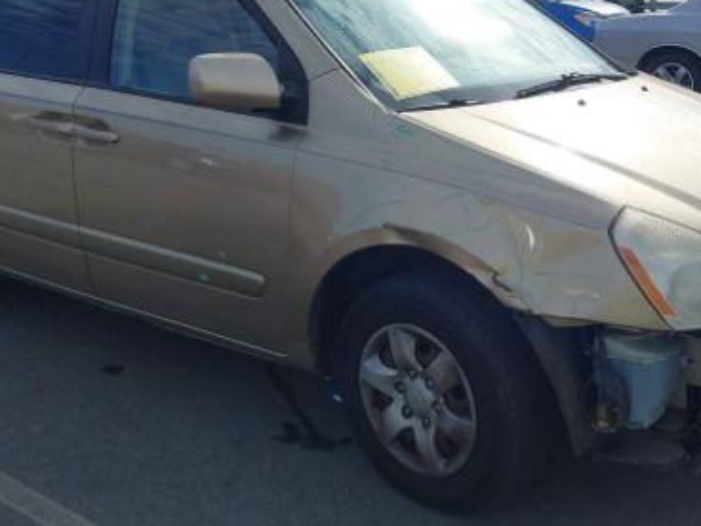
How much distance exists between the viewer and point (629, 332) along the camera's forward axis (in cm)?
279

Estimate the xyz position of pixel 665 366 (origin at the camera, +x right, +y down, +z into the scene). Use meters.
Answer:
(0.87, 0.29, 2.78)

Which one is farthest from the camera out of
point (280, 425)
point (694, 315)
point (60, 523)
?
point (280, 425)

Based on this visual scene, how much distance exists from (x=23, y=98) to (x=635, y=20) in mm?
8692

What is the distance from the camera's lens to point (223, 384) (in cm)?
434

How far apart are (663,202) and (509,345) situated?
0.61m

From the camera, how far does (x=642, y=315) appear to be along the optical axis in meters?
2.71

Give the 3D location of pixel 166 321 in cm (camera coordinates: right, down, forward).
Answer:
(-72, 23, 399)

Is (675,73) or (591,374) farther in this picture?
(675,73)

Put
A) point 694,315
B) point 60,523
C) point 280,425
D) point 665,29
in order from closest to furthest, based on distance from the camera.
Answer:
1. point 694,315
2. point 60,523
3. point 280,425
4. point 665,29

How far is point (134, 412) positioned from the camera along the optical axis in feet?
13.4

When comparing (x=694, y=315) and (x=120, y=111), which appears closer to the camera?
(x=694, y=315)

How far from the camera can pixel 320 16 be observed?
3501 millimetres

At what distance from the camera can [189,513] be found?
334 cm

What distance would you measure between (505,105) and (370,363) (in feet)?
3.24

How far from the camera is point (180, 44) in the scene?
149 inches

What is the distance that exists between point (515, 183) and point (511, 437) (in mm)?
742

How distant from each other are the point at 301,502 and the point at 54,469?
36.2 inches

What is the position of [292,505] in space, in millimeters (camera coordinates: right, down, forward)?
(-190, 796, 3370)

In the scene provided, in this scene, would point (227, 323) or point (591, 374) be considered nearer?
point (591, 374)

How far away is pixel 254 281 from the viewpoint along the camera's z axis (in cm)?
355

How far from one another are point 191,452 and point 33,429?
668 millimetres

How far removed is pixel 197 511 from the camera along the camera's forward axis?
3.35 metres
